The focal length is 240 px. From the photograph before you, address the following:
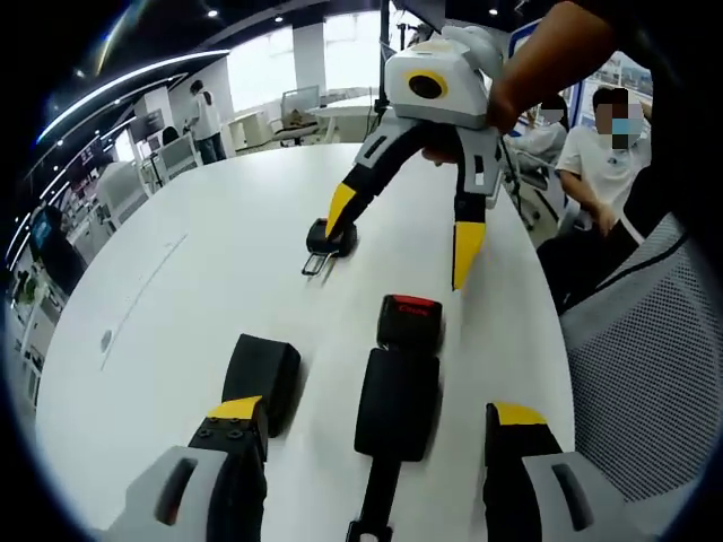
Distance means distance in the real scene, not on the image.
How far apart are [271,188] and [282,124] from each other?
2472mm

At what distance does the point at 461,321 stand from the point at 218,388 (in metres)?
0.232

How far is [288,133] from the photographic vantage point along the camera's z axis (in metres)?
2.024

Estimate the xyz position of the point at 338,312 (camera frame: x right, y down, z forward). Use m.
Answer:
(-0.032, 0.020, 0.221)

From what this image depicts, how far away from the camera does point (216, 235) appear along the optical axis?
0.318 metres

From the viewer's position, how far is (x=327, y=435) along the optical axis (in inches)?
5.89

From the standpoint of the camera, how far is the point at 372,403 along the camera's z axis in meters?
0.140

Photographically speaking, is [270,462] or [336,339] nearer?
[270,462]

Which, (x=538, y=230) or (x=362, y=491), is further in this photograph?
(x=538, y=230)

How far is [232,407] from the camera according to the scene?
0.280ft

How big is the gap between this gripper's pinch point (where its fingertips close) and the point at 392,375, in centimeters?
3.6

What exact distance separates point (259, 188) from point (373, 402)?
461mm

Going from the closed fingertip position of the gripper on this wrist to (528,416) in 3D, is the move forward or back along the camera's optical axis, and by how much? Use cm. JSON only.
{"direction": "back", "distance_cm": 3.9}

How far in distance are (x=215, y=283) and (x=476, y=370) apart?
29.9cm

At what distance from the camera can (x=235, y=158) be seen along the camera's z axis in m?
0.628

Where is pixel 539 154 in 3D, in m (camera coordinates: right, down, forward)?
(1.163, -0.954, 1.169)

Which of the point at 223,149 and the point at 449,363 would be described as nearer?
the point at 449,363

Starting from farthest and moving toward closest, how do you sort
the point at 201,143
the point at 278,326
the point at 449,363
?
1. the point at 201,143
2. the point at 278,326
3. the point at 449,363

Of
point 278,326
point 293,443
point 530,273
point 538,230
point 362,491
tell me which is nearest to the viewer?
point 362,491

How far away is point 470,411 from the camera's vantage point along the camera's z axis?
0.515ft

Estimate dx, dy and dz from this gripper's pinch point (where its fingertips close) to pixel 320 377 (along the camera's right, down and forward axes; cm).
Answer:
(-4.6, 1.2, 6.4)

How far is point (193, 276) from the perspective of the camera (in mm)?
260

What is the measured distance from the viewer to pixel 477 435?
14.4 cm

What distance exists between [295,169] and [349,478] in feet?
1.806

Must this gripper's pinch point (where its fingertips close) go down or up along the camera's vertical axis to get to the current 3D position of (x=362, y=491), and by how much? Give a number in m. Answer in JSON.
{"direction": "down", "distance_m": 0.080}

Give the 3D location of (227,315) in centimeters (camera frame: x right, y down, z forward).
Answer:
(-15.4, 2.7, 21.9)

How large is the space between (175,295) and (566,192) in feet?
3.892
